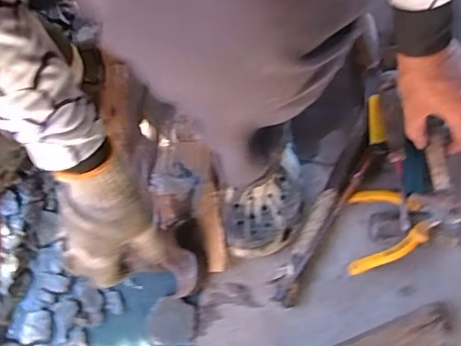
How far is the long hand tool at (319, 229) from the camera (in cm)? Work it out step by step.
Edges: (368, 148), (279, 305)
Real size across the line of sight ≈ 23.2 cm
Size in the image = √((368 - 279)² + (305 - 148)²) = 180 px
Focal length ≈ 470 px
Depth = focal length × real size / size in the image = 470 × 23.2 / 180 = 60.6 cm
